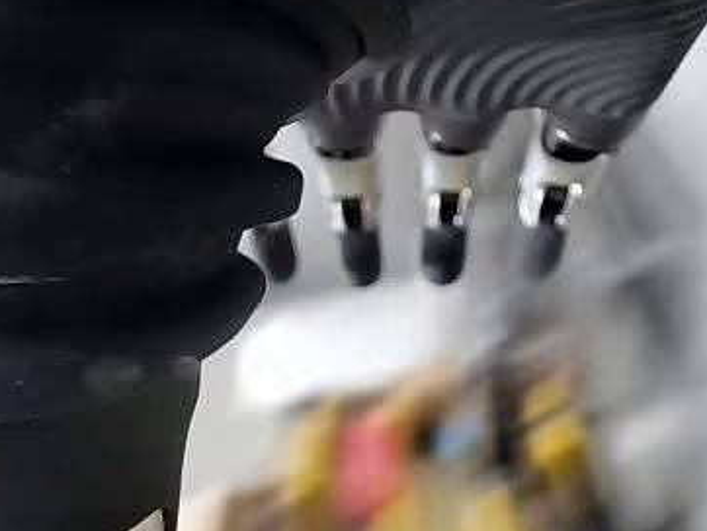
Say whether the spot at pixel (204, 233) sits closer to the lens than the spot at pixel (584, 180) does. (yes/no)
yes
Say whether the spot at pixel (209, 149) sits closer to the lens than the spot at pixel (475, 94) does. (yes/no)
yes
What's the distance to the spot at pixel (239, 163) from the camera position, in cm?
~7.4cm
How far is the spot at pixel (124, 387) located from the spot at pixel (475, 94), in cm?
~7.7cm
Calculate the distance from the spot at pixel (204, 233) to the spot at pixel (65, 362). Give it in cm.
~2.1cm
Guess how far the spot at pixel (124, 387) is from the lens. Give it in cm.
~6.8cm
What distance separates the spot at pixel (65, 362) from the camera, in cm?
~6.4cm
